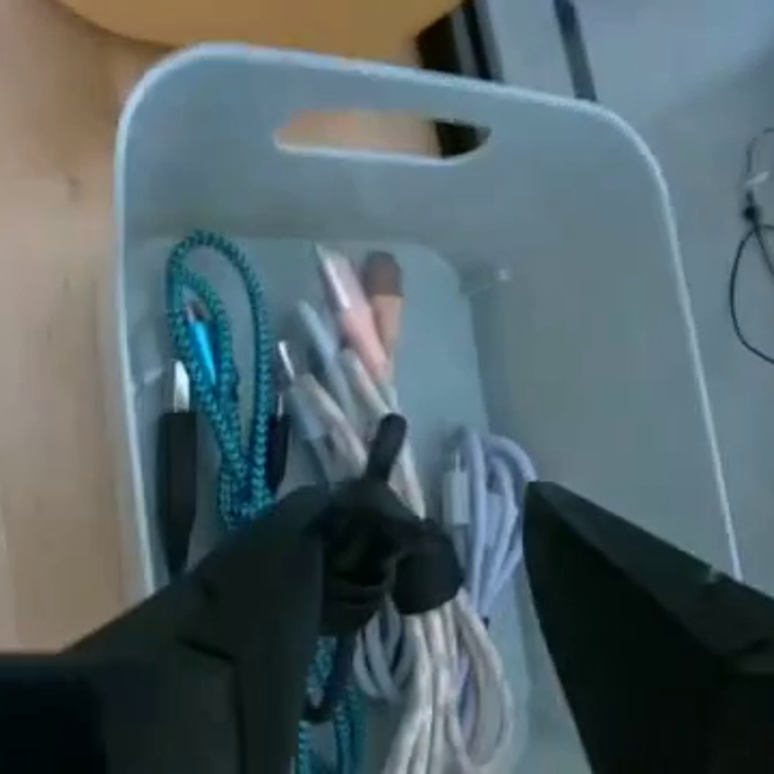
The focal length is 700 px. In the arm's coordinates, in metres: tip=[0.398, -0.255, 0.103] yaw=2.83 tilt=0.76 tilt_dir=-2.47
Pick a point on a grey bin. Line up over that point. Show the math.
Grey bin: at (641, 323)
Going straight down, the gripper lands at: (225, 537)
Gap right in the picture ≈ 0.088 m
Gap up in the picture ≈ 0.055 m
Picture right, in the arm's axes = (cos(yaw), sin(yaw)) = (cos(2.83), sin(2.83)) = (-0.952, 0.307)
Picture up, in the arm's axes = (-sin(yaw), cos(yaw)) = (-0.307, -0.952)
Move = gap right × picture right + gap up × picture up = 0.088 × (-0.952, 0.307) + 0.055 × (-0.307, -0.952) = (-0.101, -0.025) m
Goal = tip + move = (0.398, -0.255) + (-0.101, -0.025) = (0.297, -0.280) m
Distance to move = √((-0.101)² + (-0.025)²) = 0.104 m
Already lined up (within 0.02 m)? 0.104 ≥ 0.02, so no
